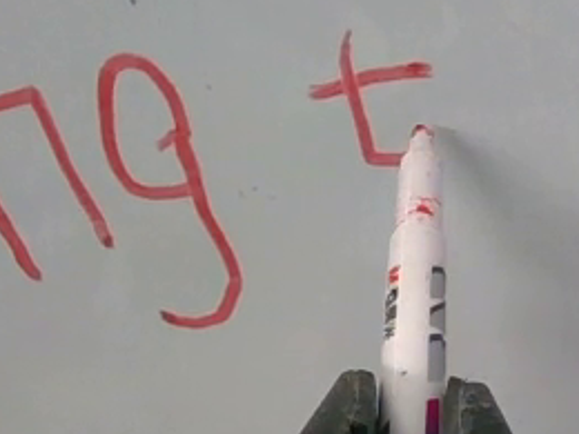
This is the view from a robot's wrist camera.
Between the point at [433, 43] and the point at [30, 339], the more distant from the lens is the point at [30, 339].
The point at [203, 196] lies at roughly 208 mm from the camera.
Along the camera's viewing axis, the point at [70, 190] is 208 mm out.
The z-distance from the camera to the point at [205, 243] is 215 mm.
